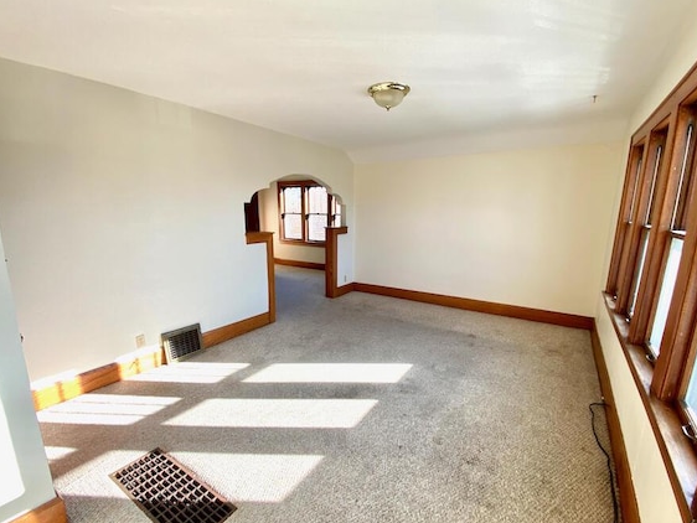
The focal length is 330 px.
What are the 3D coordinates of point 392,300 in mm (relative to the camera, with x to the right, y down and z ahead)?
(686, 611, 5126)

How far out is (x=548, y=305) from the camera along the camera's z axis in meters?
4.08

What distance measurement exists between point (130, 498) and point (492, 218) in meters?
4.37

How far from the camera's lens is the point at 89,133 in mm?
2441

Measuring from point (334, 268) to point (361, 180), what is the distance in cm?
148

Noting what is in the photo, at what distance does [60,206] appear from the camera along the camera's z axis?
2.33 meters

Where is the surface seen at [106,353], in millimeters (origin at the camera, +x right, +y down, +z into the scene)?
(-1911, 734, 2632)

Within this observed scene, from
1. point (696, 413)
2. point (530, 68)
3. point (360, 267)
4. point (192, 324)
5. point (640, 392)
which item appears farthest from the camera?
point (360, 267)

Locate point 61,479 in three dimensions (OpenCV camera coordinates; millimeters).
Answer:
(-1483, 1128, 1704)

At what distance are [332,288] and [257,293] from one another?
5.27ft

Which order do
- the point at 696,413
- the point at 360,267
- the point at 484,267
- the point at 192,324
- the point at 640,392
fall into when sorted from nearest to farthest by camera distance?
the point at 696,413, the point at 640,392, the point at 192,324, the point at 484,267, the point at 360,267

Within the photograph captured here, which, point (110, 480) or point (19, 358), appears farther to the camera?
point (110, 480)

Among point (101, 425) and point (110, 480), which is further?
point (101, 425)

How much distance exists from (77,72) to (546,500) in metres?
3.72

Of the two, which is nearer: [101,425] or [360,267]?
[101,425]

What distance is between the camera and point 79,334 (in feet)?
8.14

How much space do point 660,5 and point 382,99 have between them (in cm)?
146

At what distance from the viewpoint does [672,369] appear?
4.25ft

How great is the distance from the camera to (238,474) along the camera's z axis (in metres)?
1.74

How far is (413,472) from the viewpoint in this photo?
174 centimetres

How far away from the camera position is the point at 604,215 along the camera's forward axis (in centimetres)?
366

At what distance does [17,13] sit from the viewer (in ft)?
5.15

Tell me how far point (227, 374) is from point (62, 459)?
1127 mm
